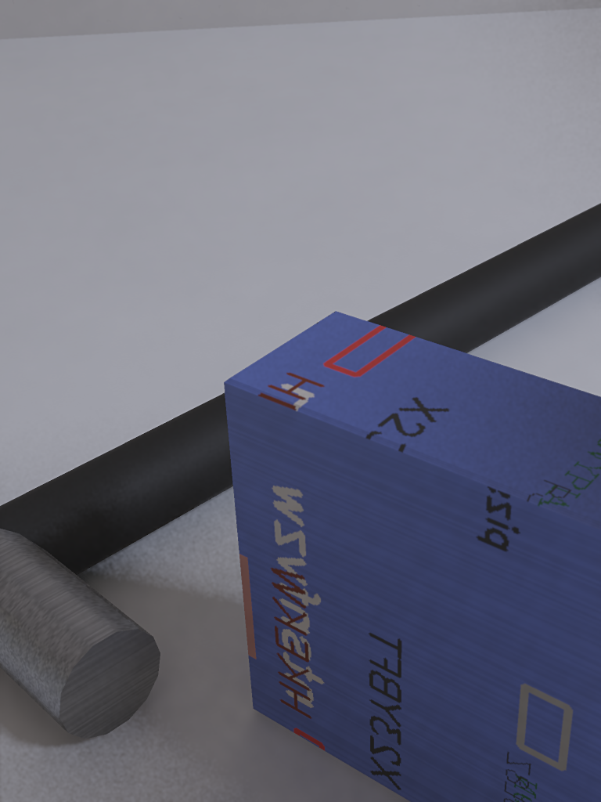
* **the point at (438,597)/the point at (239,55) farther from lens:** the point at (239,55)
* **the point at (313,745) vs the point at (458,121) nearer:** the point at (313,745)
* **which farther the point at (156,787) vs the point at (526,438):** the point at (156,787)
